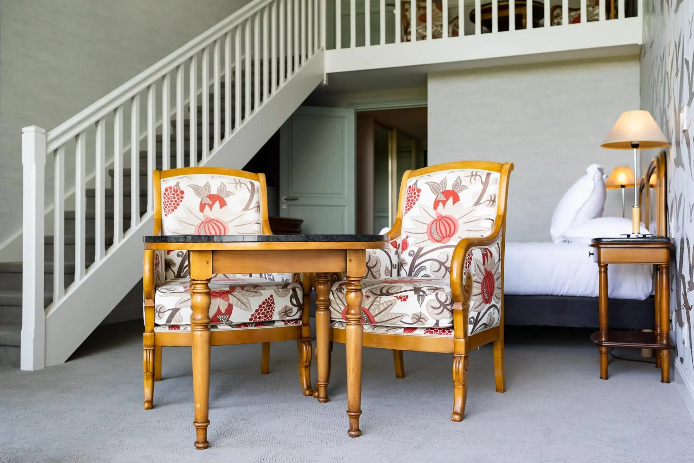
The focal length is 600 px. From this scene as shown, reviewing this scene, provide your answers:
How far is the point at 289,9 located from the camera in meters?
5.15

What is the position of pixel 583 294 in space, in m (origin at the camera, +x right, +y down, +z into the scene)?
(1.26, 0.33, 3.19)

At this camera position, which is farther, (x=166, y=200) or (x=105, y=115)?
(x=105, y=115)

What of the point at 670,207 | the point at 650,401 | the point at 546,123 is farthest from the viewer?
the point at 546,123

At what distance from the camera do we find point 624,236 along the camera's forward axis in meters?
2.86

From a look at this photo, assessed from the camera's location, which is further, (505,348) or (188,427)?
(505,348)

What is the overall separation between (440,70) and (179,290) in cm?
422

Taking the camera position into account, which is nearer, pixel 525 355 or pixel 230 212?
pixel 230 212

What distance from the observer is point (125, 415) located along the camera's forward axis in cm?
212

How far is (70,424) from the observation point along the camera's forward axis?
6.66 ft

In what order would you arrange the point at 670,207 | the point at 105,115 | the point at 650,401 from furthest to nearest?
the point at 105,115 > the point at 670,207 > the point at 650,401

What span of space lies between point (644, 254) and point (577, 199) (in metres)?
0.95

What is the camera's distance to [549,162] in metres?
5.47

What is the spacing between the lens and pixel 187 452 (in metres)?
1.74

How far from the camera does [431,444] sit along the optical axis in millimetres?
1810

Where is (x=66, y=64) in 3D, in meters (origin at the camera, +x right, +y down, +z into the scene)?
(-2.07, -1.24, 4.45)

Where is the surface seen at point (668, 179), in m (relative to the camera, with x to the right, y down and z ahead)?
(1.58, -0.25, 2.95)

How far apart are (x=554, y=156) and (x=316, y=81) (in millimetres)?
2296

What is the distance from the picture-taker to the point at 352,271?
1.87m

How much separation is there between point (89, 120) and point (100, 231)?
60 cm

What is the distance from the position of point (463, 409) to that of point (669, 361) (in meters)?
1.27

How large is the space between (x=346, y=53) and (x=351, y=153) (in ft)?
3.78

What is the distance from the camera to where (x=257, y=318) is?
216 centimetres
